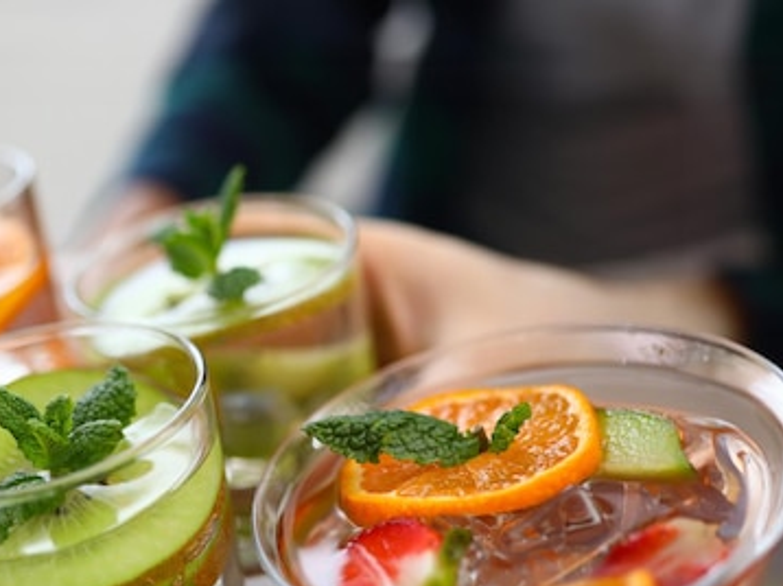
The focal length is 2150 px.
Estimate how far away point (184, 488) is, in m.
0.435
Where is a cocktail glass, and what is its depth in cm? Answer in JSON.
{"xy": [252, 333], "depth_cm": 52.4}
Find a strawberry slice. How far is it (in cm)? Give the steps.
Location: (668, 552)
Edges: (595, 569), (729, 545)
Size in pixels = sqrt((729 - 595)**2 + (569 - 545)**2) = 136 px
Actual size ~ 2.6 cm
Depth = focal length * actual size / size in pixels = 2150 * 2.6 / 136 = 41.1 cm
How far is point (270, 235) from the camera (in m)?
0.576
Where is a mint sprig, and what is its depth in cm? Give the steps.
Location: (414, 436)
Edges: (307, 434), (517, 434)
Size in pixels = 517 - 307 = 210 px
Actual size ~ 4.3 cm
Depth = focal length * actual size / size in pixels = 2150 * 4.3 / 210 = 44.0 cm
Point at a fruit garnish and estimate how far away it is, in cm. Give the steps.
Location: (482, 473)
Edges: (340, 486), (598, 427)
Size in pixels = sqrt((598 - 340)**2 + (486 - 427)**2) = 265 px
Actual size ~ 5.4 cm
Depth = focal length * actual size / size in pixels = 2150 * 5.4 / 265 = 43.8 cm
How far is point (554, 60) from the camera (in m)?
0.798
